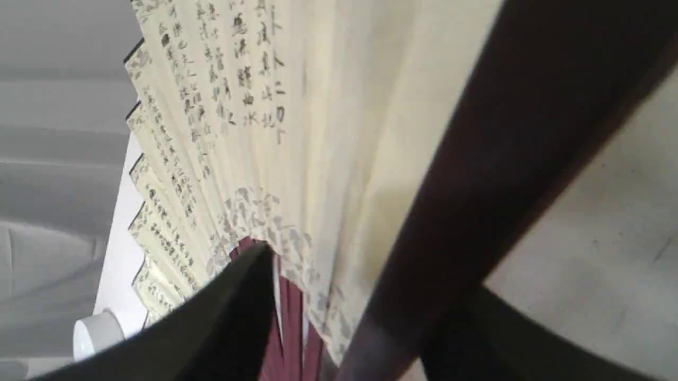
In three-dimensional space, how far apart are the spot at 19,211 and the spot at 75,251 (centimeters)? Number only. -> 26.7
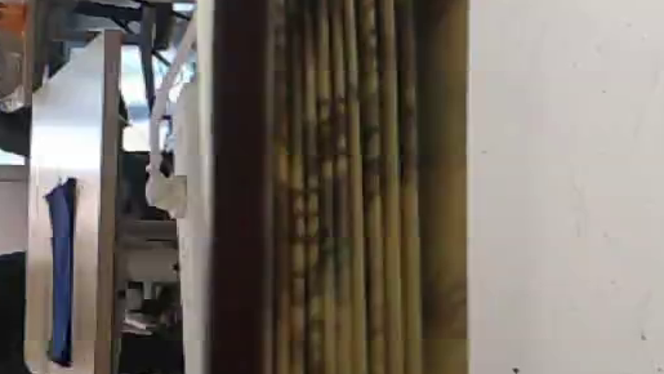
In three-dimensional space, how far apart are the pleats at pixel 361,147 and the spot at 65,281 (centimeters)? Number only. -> 192.4
